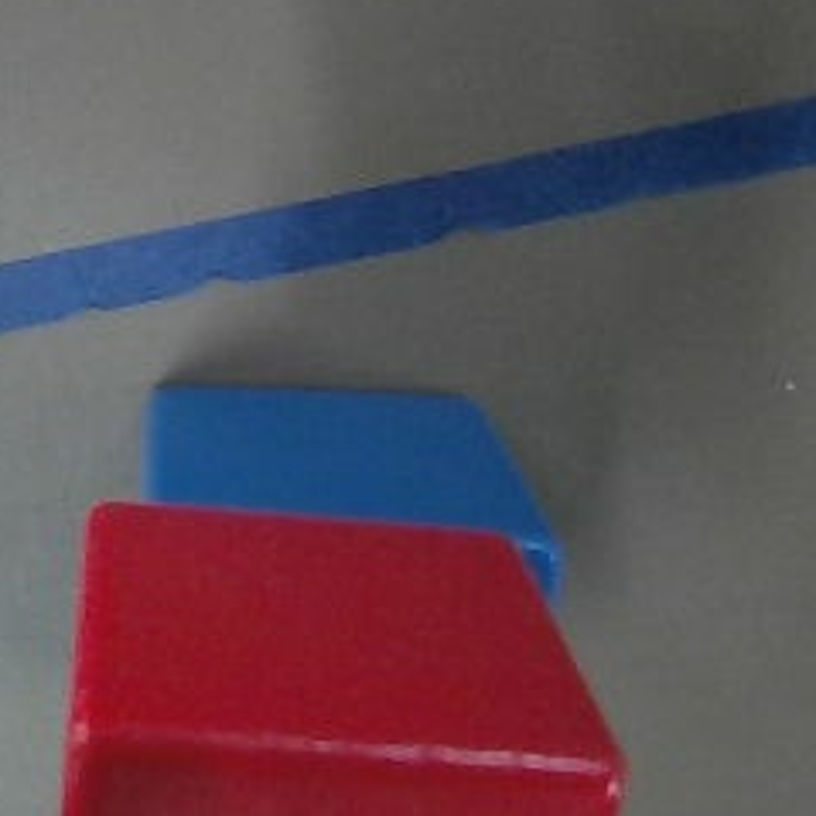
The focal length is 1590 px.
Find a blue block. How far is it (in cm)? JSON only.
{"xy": [356, 455], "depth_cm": 21.0}
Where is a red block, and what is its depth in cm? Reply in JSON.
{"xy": [343, 756], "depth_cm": 13.9}
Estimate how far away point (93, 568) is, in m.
0.17
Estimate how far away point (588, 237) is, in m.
0.23
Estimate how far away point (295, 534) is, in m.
0.18
